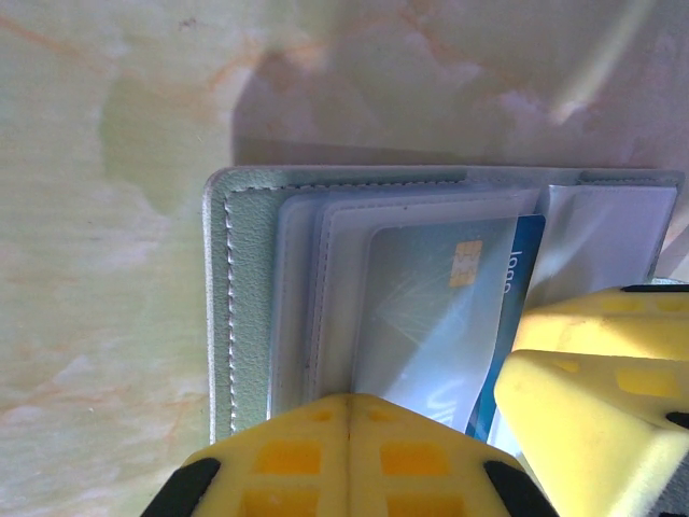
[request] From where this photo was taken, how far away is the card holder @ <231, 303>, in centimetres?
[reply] From the lens, the card holder @ <231, 303> is about 7.6cm away.
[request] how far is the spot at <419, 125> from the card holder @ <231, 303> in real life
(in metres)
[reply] As the crow flies, the card holder @ <231, 303> to the spot at <419, 125> is 0.053m.
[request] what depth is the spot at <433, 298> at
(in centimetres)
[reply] In camera coordinates, the spot at <433, 298> has a depth of 9.5cm.
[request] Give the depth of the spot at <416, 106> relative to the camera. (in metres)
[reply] The camera is separated from the spot at <416, 106> by 0.087m.
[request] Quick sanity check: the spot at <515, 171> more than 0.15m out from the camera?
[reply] no
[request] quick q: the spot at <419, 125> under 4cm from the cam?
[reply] no
